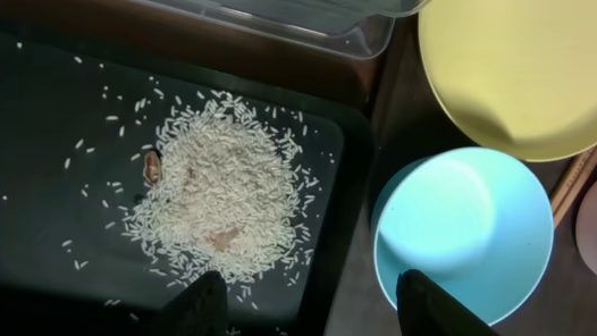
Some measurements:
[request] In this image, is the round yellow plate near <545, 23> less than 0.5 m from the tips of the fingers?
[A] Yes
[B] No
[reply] [A]
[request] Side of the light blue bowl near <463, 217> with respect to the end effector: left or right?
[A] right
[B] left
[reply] [A]
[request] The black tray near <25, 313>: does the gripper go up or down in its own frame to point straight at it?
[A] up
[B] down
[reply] [B]
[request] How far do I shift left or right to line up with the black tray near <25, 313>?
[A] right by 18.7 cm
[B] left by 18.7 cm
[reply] [B]
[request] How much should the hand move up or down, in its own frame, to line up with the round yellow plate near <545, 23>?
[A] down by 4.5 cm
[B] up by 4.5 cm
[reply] [B]
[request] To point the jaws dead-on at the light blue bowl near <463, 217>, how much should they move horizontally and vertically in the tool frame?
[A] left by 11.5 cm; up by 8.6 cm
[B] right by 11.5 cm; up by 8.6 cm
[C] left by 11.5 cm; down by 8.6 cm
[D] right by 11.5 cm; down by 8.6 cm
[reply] [D]
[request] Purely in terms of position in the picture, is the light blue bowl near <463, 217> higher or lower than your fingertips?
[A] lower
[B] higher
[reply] [B]
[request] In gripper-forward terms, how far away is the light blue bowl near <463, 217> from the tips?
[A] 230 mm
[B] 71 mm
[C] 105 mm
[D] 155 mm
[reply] [D]
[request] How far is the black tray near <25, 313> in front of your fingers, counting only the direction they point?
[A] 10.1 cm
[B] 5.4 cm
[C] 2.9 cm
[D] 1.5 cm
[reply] [A]
